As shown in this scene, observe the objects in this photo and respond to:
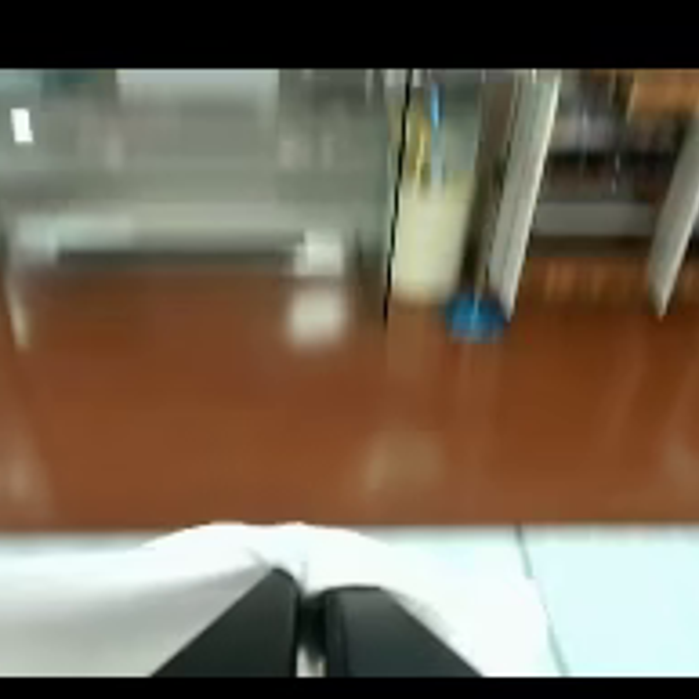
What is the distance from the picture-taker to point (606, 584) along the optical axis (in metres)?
0.93

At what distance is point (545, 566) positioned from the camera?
94.6cm

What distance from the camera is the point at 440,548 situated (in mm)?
961

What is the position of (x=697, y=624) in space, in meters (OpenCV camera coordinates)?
(0.372, 0.296, 0.892)

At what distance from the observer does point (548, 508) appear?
1043mm

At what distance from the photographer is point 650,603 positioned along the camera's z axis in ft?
3.00

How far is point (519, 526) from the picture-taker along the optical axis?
1.00 metres

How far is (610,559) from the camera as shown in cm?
96.4

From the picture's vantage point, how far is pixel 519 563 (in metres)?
0.95

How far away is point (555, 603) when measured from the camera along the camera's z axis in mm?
901
